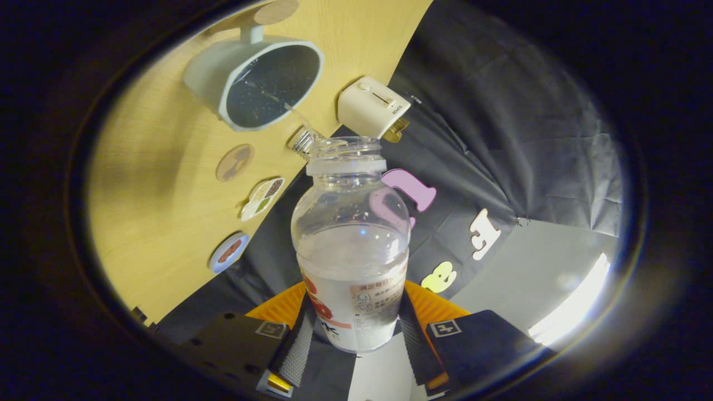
Question: In the actual world, the point at column 357, row 223 is how far from the point at column 480, row 204?
Answer: 115.3 cm

Question: Is the point at column 457, row 246 nearer to the point the photo was taken from than the point at column 325, row 265? (Y/N)
Answer: N

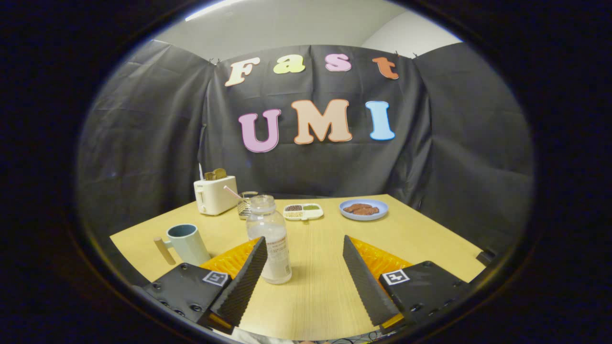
Question: In the actual world, the point at column 357, row 284 is how far from the point at column 249, row 261?
Answer: 8.3 cm

Question: Is the point at column 350, row 232 nearer to the point the photo was taken from than the point at column 245, row 218? (Y/N)
Answer: Y

